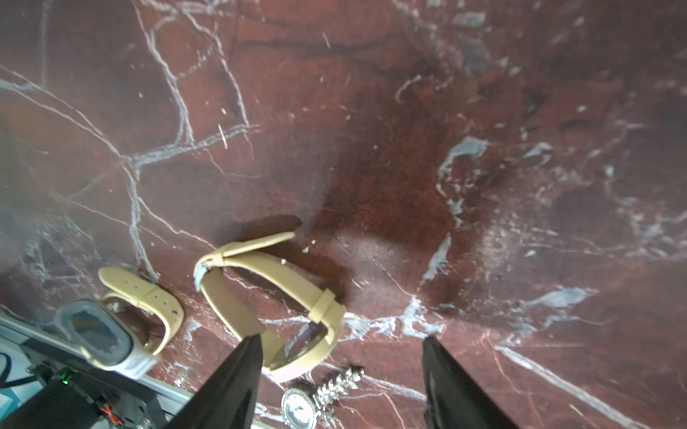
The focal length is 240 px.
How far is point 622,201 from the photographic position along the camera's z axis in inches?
2.85

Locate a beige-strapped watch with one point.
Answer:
[274, 283]

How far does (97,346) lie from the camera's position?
142 mm

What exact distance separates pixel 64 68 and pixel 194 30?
0.082m

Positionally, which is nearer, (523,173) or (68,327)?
(523,173)

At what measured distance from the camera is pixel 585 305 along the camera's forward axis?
8.7 cm

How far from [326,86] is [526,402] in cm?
15.6

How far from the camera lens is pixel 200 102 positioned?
0.333 feet

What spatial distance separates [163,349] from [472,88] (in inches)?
10.51

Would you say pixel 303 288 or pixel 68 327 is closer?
pixel 303 288

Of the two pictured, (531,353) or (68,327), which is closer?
(531,353)

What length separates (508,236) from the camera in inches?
3.38

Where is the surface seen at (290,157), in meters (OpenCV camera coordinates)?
(-0.019, -0.021, 0.099)

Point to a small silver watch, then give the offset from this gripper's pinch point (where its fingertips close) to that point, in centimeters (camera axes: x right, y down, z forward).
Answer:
(299, 408), offset (-2.5, 6.8, 6.0)

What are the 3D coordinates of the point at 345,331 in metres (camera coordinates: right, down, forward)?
(0.004, 0.060, 0.129)

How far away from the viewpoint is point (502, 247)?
0.088 meters

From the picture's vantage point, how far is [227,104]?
9.8 centimetres

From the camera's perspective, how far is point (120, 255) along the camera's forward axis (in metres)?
0.165

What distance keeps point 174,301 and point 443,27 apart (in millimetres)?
198
